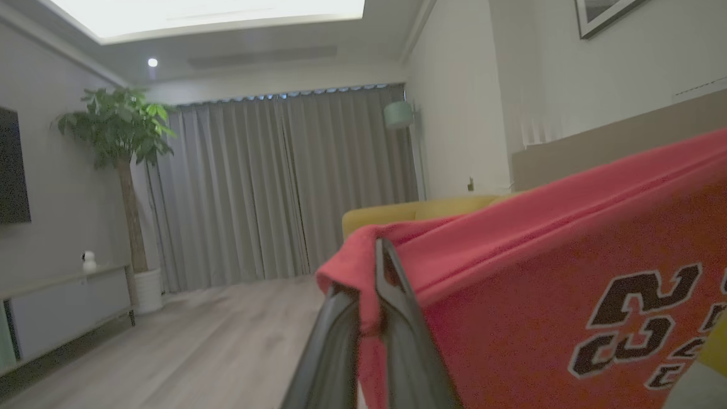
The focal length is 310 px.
Operator: Find the distance between the potted plant near [120, 133] and the camera. Tell me briefly.
Robot: Measured from the camera, the potted plant near [120, 133] is 8.2 ft away.
Operator: Report the depth value at pixel [146, 7]. Tell me briefly.
Robot: From the viewpoint of this photo, pixel [146, 7] is 8.2 ft away.
Operator: Is pixel [467, 106] more than 13 ft from where the picture was taken? Yes or no?
Robot: no
